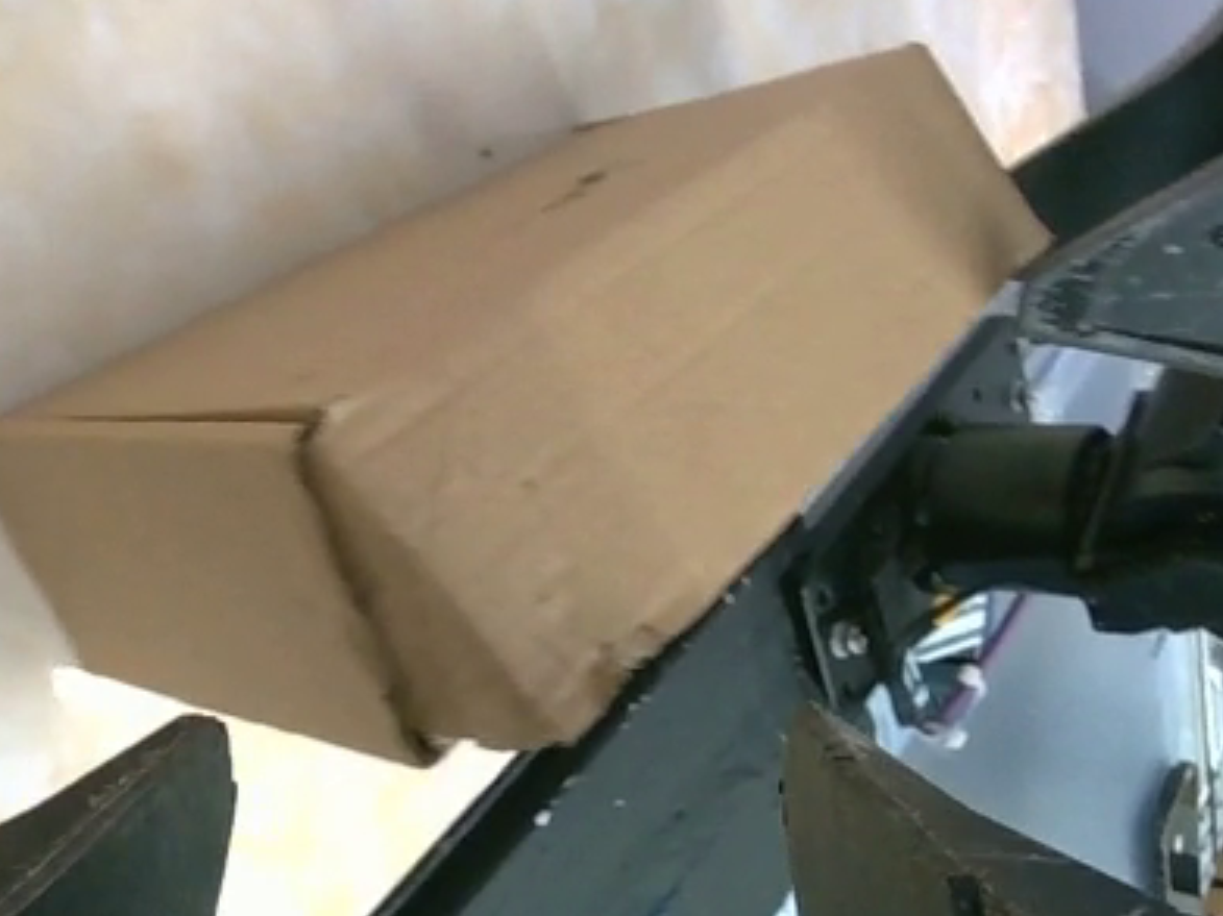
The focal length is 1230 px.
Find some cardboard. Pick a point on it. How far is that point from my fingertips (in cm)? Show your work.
Where the fingertips would meet: pixel (502, 744), depth ≈ 14.9 cm
Cardboard: pixel (398, 508), depth ≈ 14.2 cm
Ahead = object depth - fingertip depth = 14.2 - 14.9 = -0.7 cm
Right of the fingertips ≈ -1.2 cm
Down from the fingertips ≈ -2.8 cm
Distance = sqrt(ahead^2 + right^2 + down^2) = sqrt((-0.7)^2 + (-1.2)^2 + (-2.8)^2) = 3.1 cm
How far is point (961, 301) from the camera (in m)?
0.224
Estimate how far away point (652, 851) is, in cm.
36.4
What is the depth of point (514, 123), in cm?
29.6
